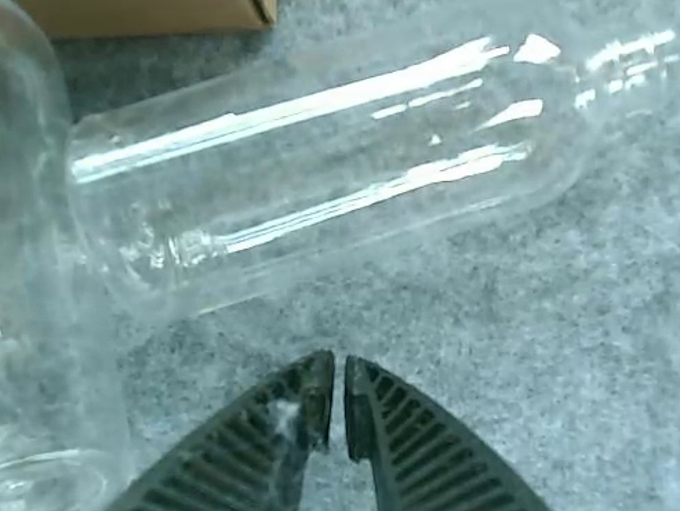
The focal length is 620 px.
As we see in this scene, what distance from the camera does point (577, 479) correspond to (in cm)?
12.8

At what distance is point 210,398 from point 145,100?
0.071 m

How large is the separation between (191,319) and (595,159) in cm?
9.7

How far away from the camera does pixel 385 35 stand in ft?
0.477

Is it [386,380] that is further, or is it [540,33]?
[540,33]

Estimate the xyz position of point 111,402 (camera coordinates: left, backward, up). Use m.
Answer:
(0.050, -0.141, -0.032)

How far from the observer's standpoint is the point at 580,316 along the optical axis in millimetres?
132

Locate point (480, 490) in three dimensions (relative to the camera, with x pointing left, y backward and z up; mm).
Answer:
(-20, -87, -33)

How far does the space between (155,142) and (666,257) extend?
11.8 centimetres

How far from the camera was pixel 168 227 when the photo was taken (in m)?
0.145

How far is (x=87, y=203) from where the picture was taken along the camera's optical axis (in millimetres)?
147

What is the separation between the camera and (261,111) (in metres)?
0.146

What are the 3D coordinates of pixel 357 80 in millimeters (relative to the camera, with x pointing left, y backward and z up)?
(-4, -145, 41)

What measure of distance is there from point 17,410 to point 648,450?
0.137 metres

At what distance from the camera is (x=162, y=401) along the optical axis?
0.140 meters

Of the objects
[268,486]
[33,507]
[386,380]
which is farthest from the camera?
[33,507]

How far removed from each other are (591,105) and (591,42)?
0.60 inches

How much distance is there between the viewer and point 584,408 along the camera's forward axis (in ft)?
0.425

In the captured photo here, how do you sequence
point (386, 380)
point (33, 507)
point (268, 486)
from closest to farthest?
point (268, 486)
point (386, 380)
point (33, 507)

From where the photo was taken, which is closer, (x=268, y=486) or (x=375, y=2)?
(x=268, y=486)

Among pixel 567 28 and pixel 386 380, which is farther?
pixel 567 28

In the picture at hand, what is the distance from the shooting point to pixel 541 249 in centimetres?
13.5
